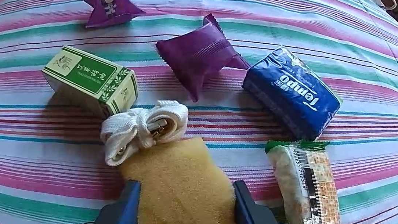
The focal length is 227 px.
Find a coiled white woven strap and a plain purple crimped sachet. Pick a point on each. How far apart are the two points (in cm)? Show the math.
Coiled white woven strap: pixel (142, 130), depth ≈ 11.8 cm
Plain purple crimped sachet: pixel (200, 56), depth ≈ 15.6 cm
Offset across the image ≈ 6.2 cm
Depth offset = 15.6 - 11.8 = 3.8 cm
Distance = sqrt(offset across the image^2 + depth offset^2) = sqrt(6.2^2 + 3.8^2) = 7.3 cm
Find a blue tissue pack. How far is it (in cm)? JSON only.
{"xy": [290, 91], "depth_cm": 15.0}
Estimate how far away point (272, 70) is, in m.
0.158
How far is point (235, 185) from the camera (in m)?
0.110
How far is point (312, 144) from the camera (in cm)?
14.0
